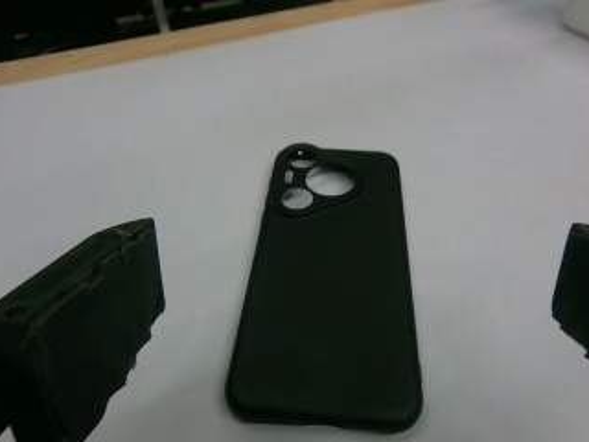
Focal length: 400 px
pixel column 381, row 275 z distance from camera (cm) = 18.8
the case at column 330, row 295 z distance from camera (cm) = 18.1
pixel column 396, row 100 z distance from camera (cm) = 30.7
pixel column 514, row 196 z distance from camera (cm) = 23.4
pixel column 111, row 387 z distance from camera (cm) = 7.4
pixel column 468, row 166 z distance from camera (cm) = 25.3
